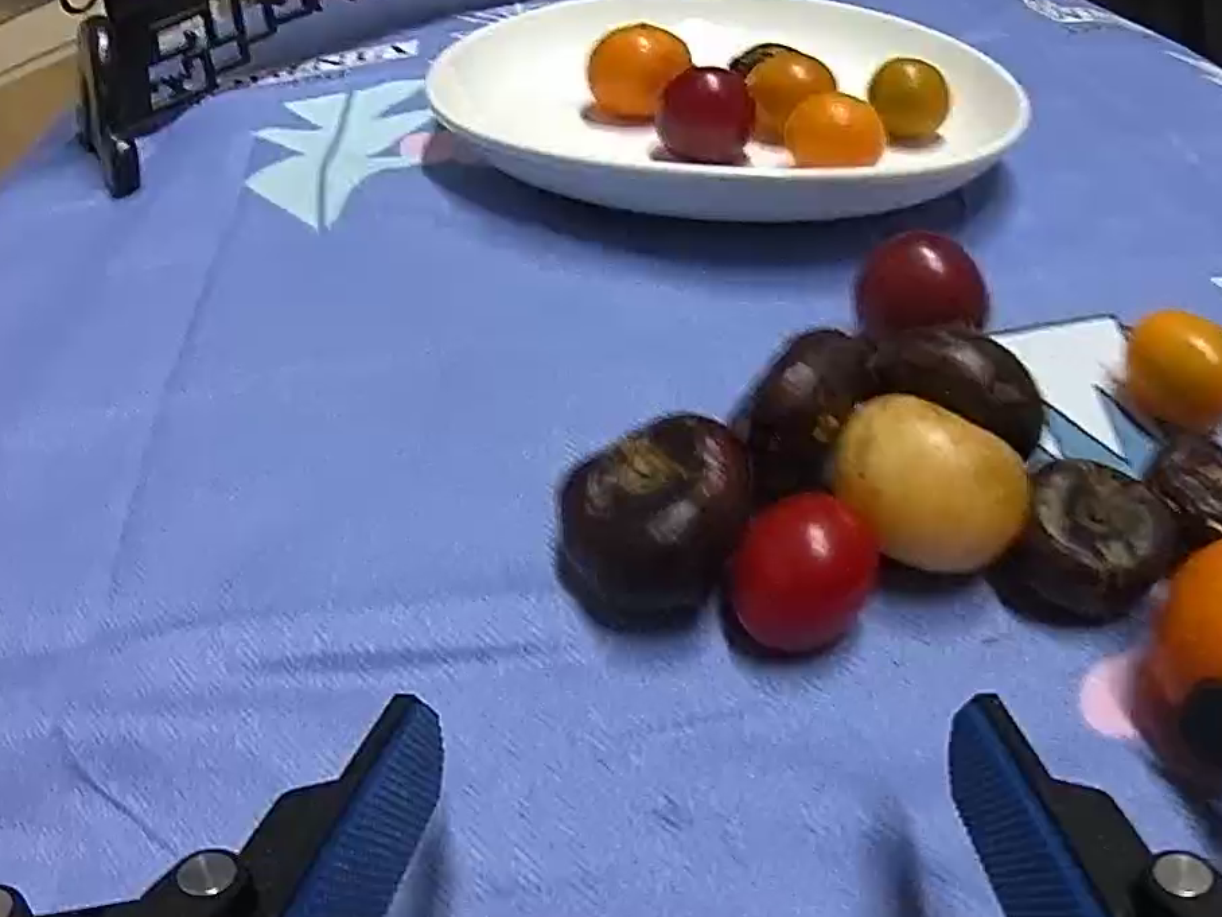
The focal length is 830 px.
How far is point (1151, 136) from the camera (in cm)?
38.1
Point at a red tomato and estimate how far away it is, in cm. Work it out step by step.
Position in the image: (806, 562)
Endpoints: (758, 643), (842, 505)
Apparent span = √((842 − 758)² + (643 − 505)²) = 162 px
Real span ≈ 3.1 cm
Distance from the camera = focal length × real span / apparent span = 830 × 3.1 / 162 = 15.9 cm
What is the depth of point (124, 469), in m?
0.197
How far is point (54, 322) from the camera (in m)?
0.250
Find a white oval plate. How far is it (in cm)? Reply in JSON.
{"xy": [506, 88], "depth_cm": 33.8}
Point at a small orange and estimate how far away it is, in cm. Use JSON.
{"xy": [1179, 361], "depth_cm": 20.4}
